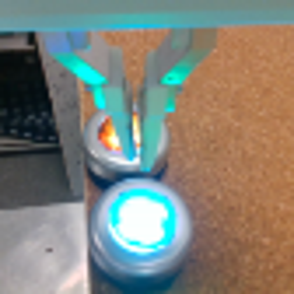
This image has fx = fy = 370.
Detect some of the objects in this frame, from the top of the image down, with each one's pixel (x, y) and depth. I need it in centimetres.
black keyboard: [26, 113]; 185.7 cm
round silver push light: [103, 155]; 27.1 cm
round silver push light: [141, 229]; 23.1 cm

